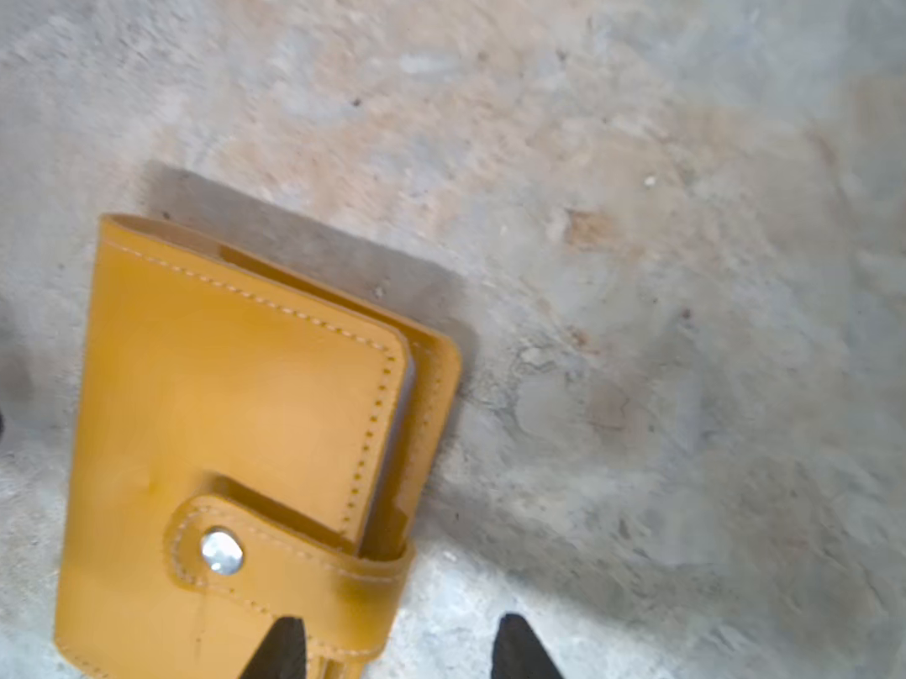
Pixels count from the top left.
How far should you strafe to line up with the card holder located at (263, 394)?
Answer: 0.026 m to the left or so.
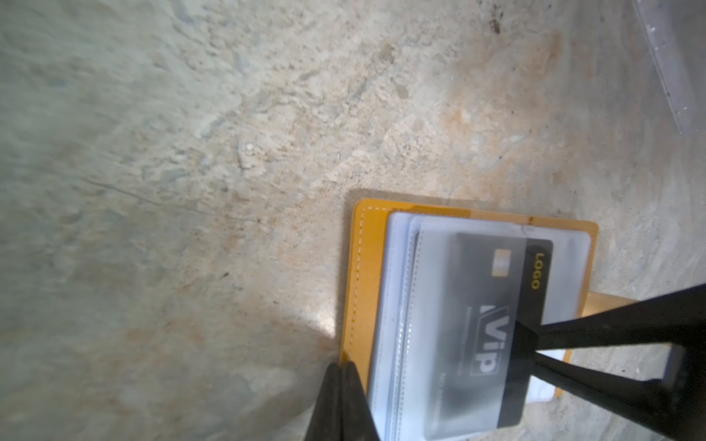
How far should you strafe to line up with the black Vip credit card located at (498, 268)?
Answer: 0.066 m to the right or so.
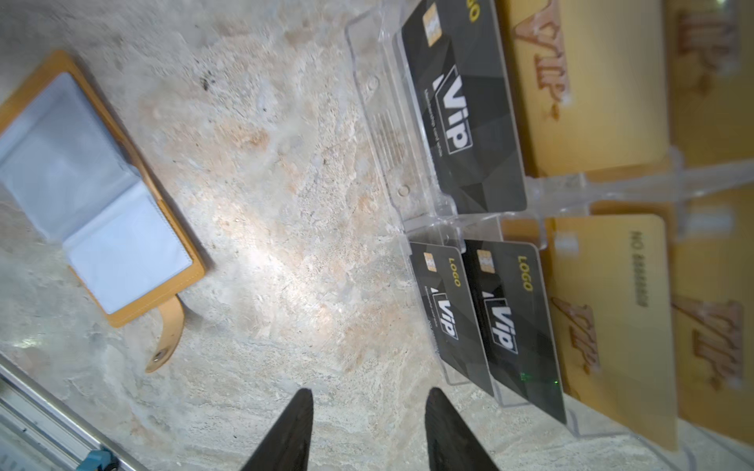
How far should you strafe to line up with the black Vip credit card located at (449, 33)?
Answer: 0.033 m to the right or so.
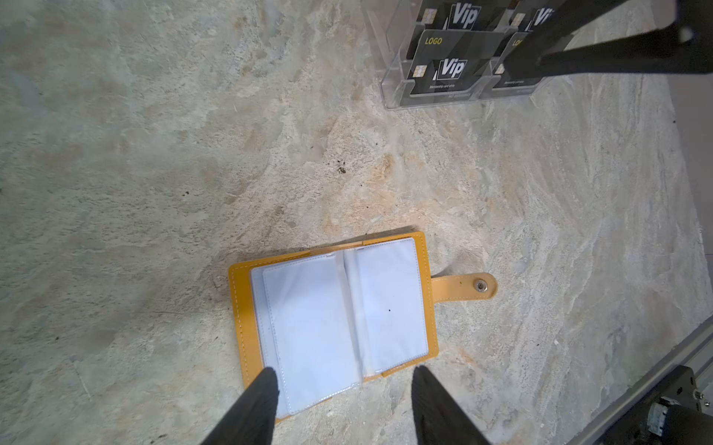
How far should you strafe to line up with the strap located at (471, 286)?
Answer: 0.106 m to the right or so.
